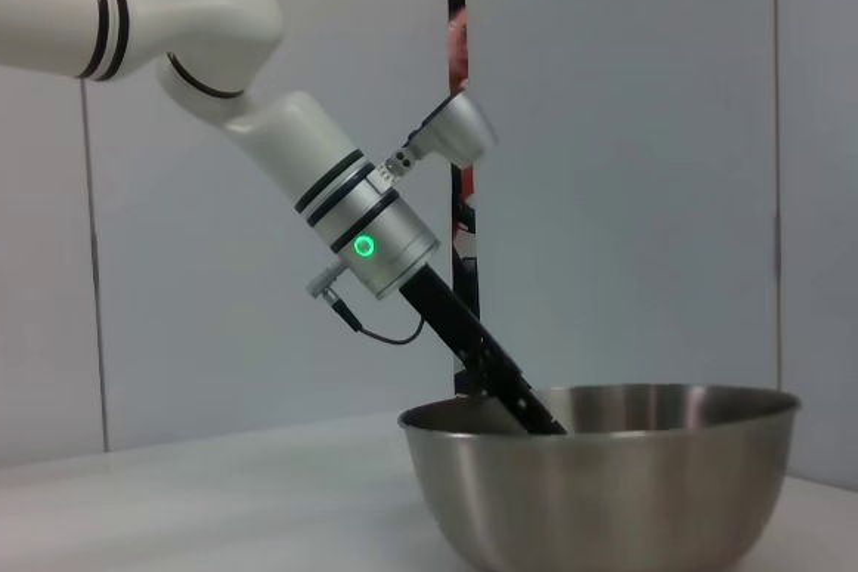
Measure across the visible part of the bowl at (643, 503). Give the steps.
Actual size ≈ 18.3 cm
Opposite edges: (424, 497), (781, 485)
Size in the image = √((781 - 424)² + (497 - 485)²) = 357 px
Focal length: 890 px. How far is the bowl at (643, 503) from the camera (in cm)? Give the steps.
Depth = focal length · actual size / size in the image = 890 · 18.3 / 357 = 45.6 cm
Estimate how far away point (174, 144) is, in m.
0.860
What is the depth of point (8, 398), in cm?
80.4
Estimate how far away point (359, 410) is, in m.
0.986
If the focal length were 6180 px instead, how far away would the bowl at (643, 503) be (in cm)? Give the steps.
Depth = focal length · actual size / size in the image = 6180 · 18.3 / 357 = 316.8 cm
